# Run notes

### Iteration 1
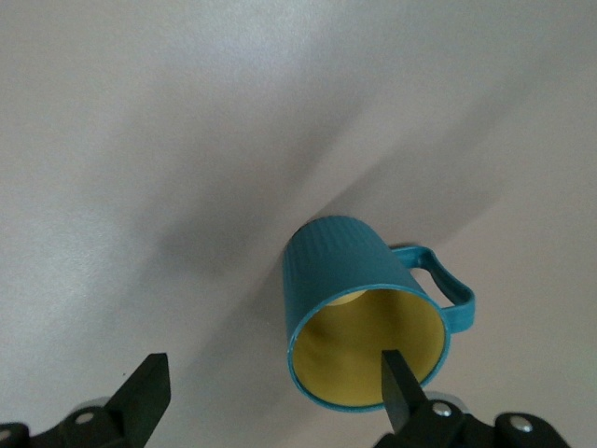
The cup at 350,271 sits 182 millimetres from the camera.
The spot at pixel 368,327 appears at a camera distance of 251 millimetres.

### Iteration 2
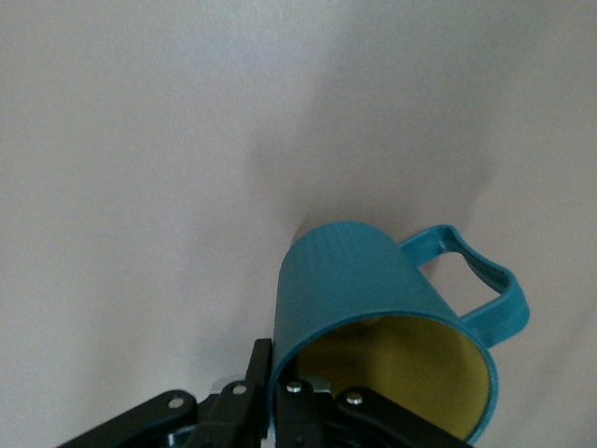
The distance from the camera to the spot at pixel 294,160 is 208 millimetres.
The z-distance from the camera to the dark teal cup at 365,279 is 132 millimetres.
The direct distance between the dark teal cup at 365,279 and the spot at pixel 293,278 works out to 42 millimetres.

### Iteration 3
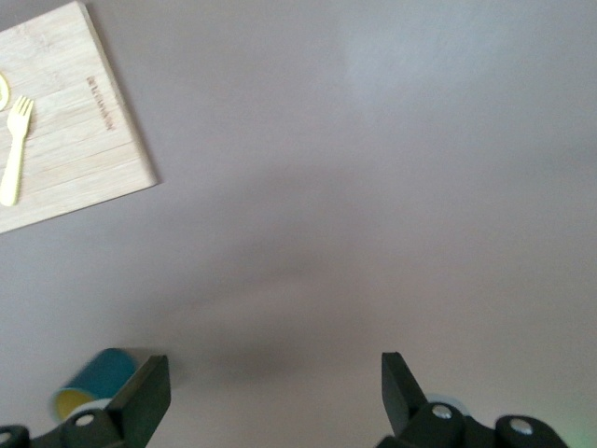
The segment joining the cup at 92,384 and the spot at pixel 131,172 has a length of 311 millimetres.
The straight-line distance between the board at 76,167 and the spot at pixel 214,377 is 385 millimetres.
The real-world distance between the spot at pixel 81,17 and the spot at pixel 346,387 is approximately 636 millimetres.
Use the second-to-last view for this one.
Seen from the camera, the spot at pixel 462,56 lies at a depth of 196 millimetres.
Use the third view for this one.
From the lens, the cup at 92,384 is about 517 millimetres away.
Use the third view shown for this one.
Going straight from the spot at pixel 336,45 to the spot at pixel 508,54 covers 204 millimetres.
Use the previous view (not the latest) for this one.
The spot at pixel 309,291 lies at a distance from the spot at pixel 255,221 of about 88 millimetres.
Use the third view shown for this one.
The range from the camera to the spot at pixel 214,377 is 595 millimetres.
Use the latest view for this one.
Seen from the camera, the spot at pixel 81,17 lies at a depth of 439 millimetres.
